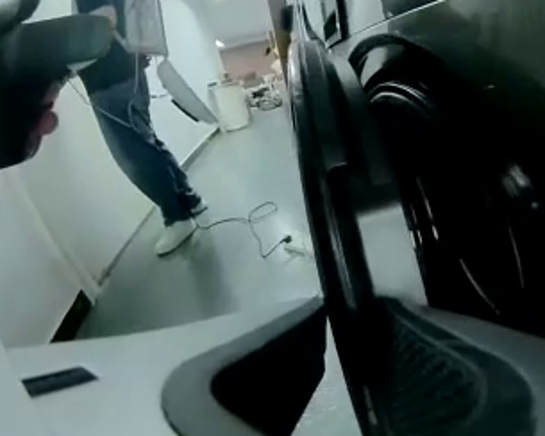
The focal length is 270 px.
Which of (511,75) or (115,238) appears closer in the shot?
(511,75)

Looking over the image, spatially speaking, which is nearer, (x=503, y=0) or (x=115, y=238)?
(x=503, y=0)

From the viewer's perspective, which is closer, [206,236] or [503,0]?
[503,0]

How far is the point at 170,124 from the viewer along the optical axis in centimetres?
270.6

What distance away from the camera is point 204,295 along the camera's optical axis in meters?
1.170

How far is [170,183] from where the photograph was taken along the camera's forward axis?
1.548 m

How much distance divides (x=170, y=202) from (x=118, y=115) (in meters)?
0.559

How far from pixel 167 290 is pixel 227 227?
466 mm

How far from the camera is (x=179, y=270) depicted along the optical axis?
4.519 feet

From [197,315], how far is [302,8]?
1204 millimetres

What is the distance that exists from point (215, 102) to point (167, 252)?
3121mm

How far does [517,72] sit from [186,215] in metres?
1.734

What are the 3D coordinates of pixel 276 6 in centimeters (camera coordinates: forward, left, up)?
(138.9, 5.9, 128.6)

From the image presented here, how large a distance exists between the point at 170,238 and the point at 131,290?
1.115ft

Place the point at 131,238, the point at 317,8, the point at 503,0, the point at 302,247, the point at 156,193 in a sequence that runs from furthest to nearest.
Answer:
1. the point at 131,238
2. the point at 156,193
3. the point at 302,247
4. the point at 317,8
5. the point at 503,0

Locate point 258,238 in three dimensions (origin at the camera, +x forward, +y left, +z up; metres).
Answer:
(1.382, 0.072, -0.101)

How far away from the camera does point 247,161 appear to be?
2523 millimetres

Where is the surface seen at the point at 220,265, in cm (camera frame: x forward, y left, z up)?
(130.5, 24.1, -21.8)

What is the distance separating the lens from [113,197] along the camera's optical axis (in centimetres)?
173.5

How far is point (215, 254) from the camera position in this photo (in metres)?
1.389

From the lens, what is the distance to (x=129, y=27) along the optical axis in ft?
3.300

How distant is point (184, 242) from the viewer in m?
1.589

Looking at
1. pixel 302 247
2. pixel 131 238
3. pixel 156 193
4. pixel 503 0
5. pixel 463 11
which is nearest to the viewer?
pixel 503 0
